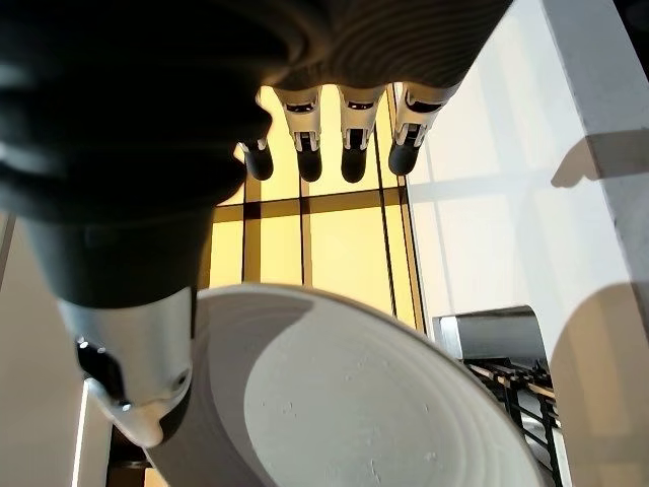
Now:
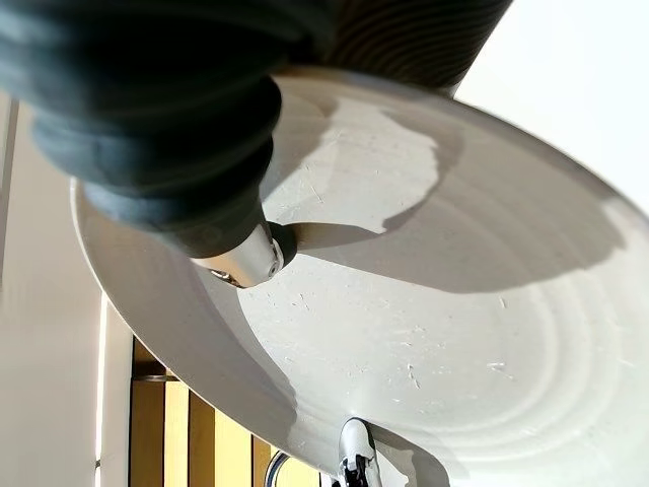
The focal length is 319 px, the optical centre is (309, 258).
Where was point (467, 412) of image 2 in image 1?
out of view
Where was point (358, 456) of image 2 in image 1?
out of view
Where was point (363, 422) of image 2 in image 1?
out of view
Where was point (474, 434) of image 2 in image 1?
out of view
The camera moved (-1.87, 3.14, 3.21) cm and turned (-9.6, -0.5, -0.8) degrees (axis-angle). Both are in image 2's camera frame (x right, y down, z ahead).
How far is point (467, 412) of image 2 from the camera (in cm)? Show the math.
Match in image 1: out of view, so can't triangulate
Estimated depth ≈ 13.5 cm
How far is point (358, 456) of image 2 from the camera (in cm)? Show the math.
Match in image 1: out of view, so can't triangulate
Estimated depth ≈ 17.1 cm
